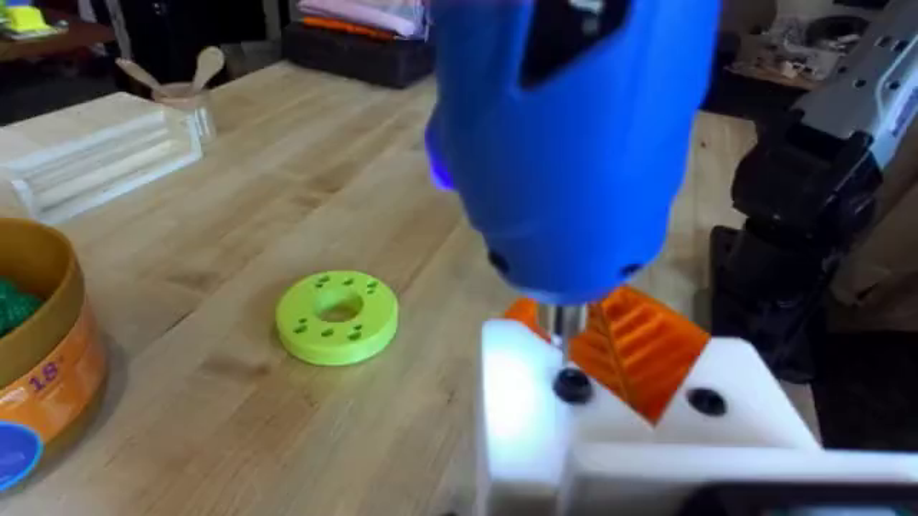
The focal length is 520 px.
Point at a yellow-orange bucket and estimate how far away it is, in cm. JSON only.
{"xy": [45, 359], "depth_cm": 26.1}
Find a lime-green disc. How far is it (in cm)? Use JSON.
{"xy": [339, 317], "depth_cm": 40.3}
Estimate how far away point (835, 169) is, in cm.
36.0
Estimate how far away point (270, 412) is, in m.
0.335
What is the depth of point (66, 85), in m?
2.862
